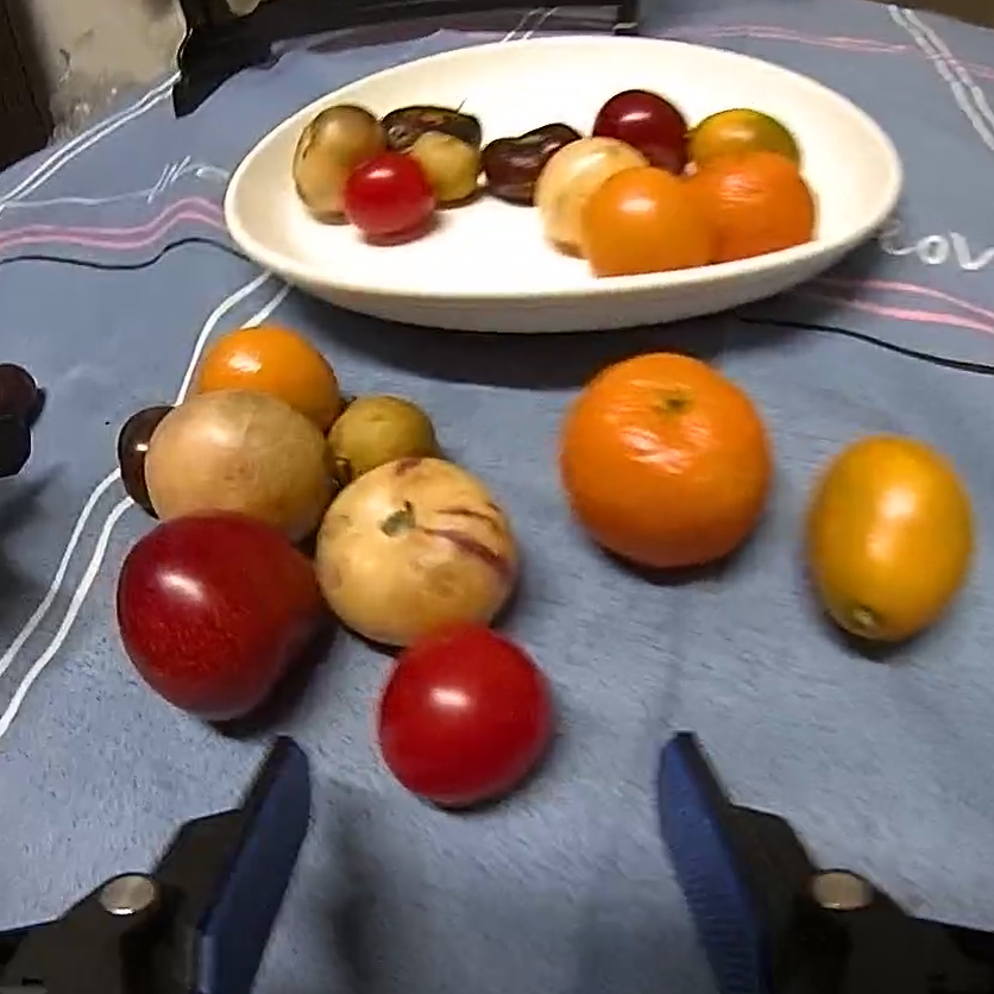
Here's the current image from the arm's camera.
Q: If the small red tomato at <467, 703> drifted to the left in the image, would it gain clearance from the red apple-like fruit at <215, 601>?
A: No
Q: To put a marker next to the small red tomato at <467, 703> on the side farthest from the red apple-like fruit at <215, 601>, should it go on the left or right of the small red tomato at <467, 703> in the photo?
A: Right
